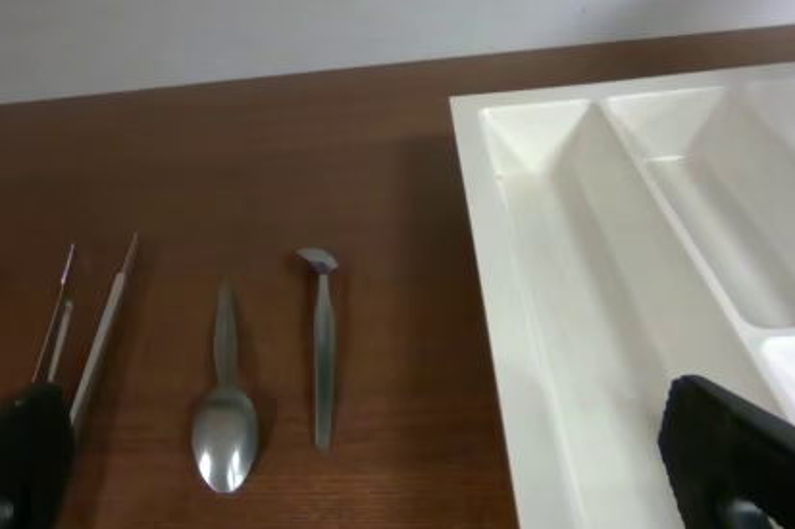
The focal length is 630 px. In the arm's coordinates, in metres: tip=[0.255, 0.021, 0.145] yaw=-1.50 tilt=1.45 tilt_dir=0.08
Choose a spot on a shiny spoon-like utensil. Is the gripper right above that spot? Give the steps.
Shiny spoon-like utensil: at (320, 258)
Going straight down, the gripper lands: below the picture
Offset right in the picture ~ -0.049 m
Offset up in the picture ~ 0.227 m
Picture right, in the arm's axes = (cos(yaw), sin(yaw)) = (cos(-1.50), sin(-1.50)) = (0.071, -0.997)
Picture up, in the arm's axes = (-sin(yaw), cos(yaw)) = (0.997, 0.071)
Move = offset right * picture right + offset up * picture up = -0.049 * (0.071, -0.997) + 0.227 * (0.997, 0.071) = (0.223, 0.065) m
Goal = tip + move = (0.255, 0.021) + (0.223, 0.065) = (0.478, 0.086) m
Distance to move = sqrt(0.223**2 + 0.065**2) = 0.232 m
Lined up (within 0.02 m)? 0.232 >= 0.02, so no
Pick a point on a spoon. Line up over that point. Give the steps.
Spoon: at (222, 433)
Going straight down, the gripper lands: below the picture
Offset right in the picture ~ -0.079 m
Offset up in the picture ~ 0.101 m
Picture right, in the arm's axes = (cos(yaw), sin(yaw)) = (cos(-1.50), sin(-1.50)) = (0.071, -0.997)
Picture up, in the arm's axes = (-sin(yaw), cos(yaw)) = (0.997, 0.071)
Move = offset right * picture right + offset up * picture up = -0.079 * (0.071, -0.997) + 0.101 * (0.997, 0.071) = (0.095, 0.086) m
Goal = tip + move = (0.255, 0.021) + (0.095, 0.086) = (0.350, 0.107) m
Distance to move = sqrt(0.095**2 + 0.086**2) = 0.128 m
Already lined up (within 0.02 m)? 0.128 >= 0.02, so no
